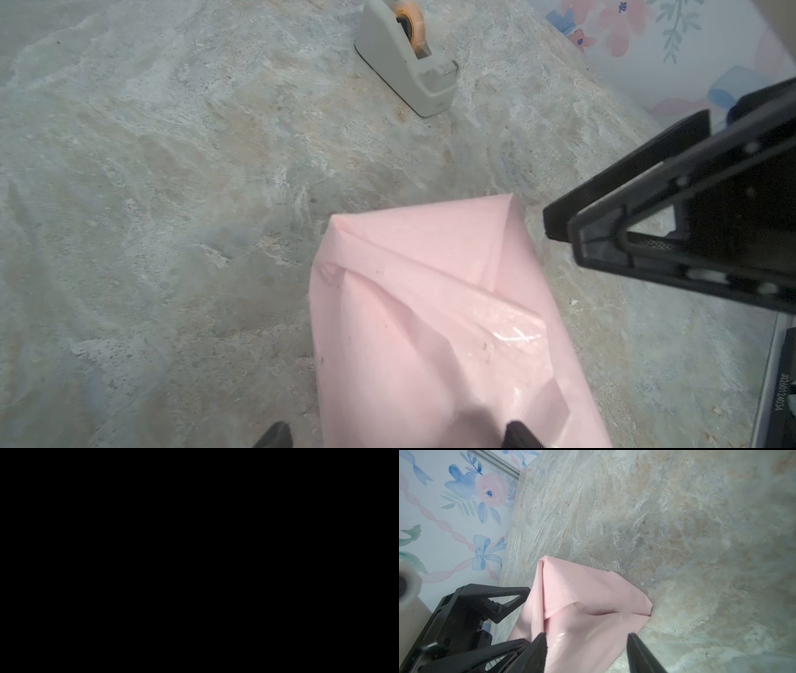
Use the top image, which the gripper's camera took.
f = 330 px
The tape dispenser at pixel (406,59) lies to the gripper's right.
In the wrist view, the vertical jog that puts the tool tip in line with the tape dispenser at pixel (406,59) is 10 centimetres up.
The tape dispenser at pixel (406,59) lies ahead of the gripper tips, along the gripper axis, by 31 centimetres.
